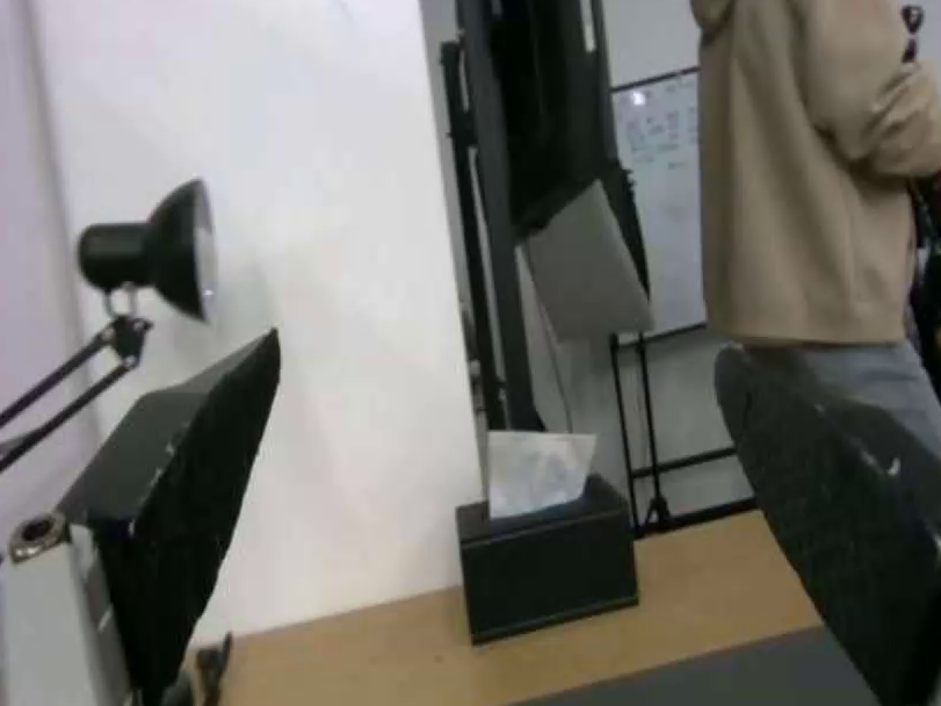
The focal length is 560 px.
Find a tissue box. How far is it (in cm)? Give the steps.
Position in the image: (555, 566)
Endpoints: (463, 577), (633, 537)
Apparent size = √((633 - 463)² + (577 - 537)²) = 175 px
Actual size ≈ 19.8 cm
Distance from the camera = focal length · actual size / apparent size = 560 · 19.8 / 175 = 63.4 cm
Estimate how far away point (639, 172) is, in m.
2.699
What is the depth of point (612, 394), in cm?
293.3
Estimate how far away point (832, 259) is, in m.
1.115
